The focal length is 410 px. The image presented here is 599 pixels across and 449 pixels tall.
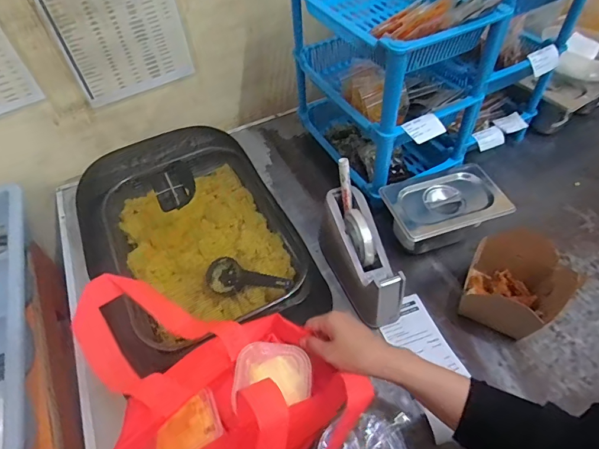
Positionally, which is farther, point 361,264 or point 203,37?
point 203,37

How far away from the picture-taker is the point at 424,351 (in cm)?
57.0

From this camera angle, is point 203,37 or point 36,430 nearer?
point 36,430

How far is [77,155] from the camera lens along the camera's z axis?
0.788 metres

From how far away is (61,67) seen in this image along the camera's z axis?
66.6cm

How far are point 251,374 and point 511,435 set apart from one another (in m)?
0.253

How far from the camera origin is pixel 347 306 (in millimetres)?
630

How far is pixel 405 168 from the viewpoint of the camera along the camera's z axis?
0.788m

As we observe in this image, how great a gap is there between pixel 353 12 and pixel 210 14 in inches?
10.48

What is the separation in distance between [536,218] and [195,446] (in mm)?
646

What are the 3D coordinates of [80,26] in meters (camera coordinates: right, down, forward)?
(-0.356, -0.322, 0.637)

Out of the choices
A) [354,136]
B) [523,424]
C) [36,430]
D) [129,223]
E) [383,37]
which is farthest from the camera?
[354,136]

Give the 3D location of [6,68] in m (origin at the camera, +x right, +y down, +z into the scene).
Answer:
(-0.465, -0.249, 0.625)

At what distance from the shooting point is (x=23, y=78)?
648 mm

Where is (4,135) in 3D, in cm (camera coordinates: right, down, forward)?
(-52.2, -15.8, 70.2)

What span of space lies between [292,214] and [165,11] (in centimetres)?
42.1

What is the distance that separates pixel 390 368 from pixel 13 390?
0.467m

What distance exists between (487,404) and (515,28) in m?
0.593

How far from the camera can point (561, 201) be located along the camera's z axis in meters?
0.707

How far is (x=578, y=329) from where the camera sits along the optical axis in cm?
58.4

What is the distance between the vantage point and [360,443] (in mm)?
431

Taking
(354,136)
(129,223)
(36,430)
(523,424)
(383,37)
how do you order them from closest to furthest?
(523,424) → (383,37) → (36,430) → (129,223) → (354,136)

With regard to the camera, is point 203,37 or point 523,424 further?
point 203,37
